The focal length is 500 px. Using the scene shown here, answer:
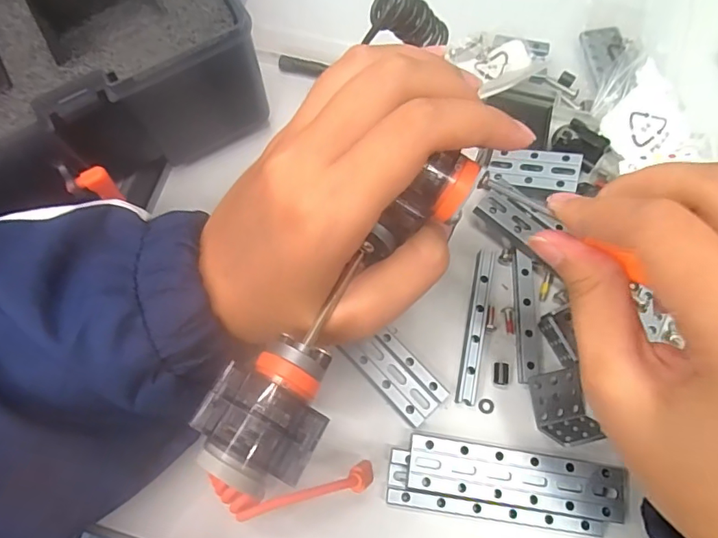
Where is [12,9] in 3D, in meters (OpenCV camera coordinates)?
(-0.157, -0.117, 0.218)

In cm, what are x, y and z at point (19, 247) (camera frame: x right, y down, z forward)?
(-13.3, -0.8, 18.9)

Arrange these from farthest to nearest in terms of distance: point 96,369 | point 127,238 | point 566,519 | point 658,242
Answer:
point 566,519 → point 127,238 → point 96,369 → point 658,242

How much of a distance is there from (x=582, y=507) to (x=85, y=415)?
0.702ft

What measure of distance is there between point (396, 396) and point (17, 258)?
0.171 m

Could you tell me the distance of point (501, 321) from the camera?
259 millimetres

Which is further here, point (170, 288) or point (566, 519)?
point (566, 519)

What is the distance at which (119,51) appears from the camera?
0.213 metres

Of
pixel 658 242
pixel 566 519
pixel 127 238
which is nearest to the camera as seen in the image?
pixel 658 242

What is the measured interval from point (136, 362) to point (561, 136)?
0.242m

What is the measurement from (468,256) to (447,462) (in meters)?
0.105

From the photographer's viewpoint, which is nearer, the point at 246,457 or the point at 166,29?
the point at 246,457

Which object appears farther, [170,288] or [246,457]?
[170,288]

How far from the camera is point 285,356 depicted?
163mm

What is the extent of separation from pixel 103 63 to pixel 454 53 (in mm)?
192

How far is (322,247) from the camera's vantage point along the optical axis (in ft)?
0.509

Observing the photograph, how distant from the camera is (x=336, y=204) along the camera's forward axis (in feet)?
0.494

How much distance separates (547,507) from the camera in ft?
0.739

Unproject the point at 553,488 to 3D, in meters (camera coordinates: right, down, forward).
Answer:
(0.087, 0.099, 0.227)

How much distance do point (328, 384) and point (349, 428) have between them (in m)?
0.023

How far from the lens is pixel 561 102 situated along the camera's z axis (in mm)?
293

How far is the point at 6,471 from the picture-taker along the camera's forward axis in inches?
6.95

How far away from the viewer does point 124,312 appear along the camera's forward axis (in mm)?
181
